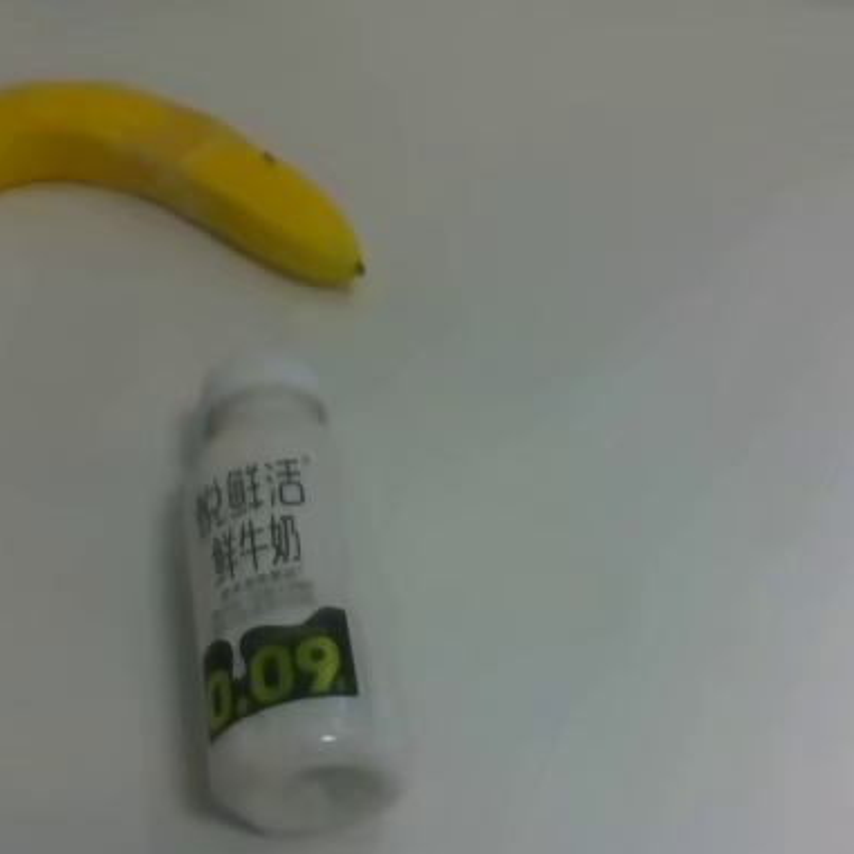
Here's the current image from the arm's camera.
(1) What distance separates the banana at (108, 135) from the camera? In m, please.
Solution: 0.512 m
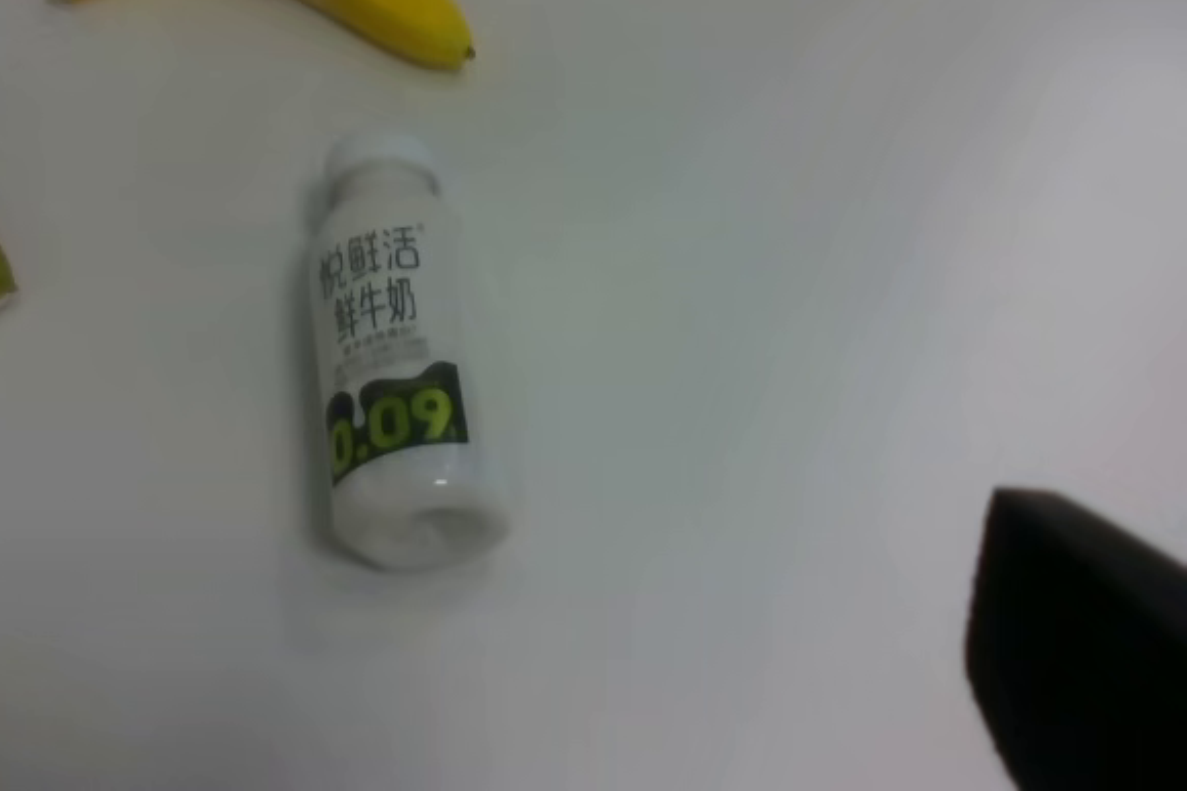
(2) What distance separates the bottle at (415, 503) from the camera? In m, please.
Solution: 0.353 m
